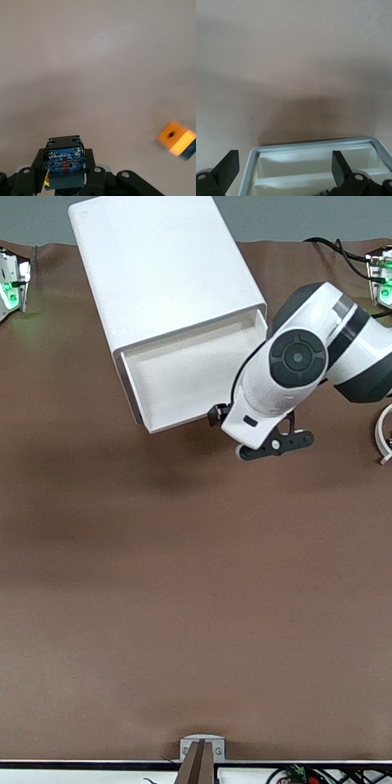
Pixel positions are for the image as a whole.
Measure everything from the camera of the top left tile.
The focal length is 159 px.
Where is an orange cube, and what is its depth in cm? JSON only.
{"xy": [179, 141], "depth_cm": 43.5}
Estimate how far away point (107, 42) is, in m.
0.45
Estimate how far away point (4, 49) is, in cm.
44.6
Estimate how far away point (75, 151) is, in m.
0.15
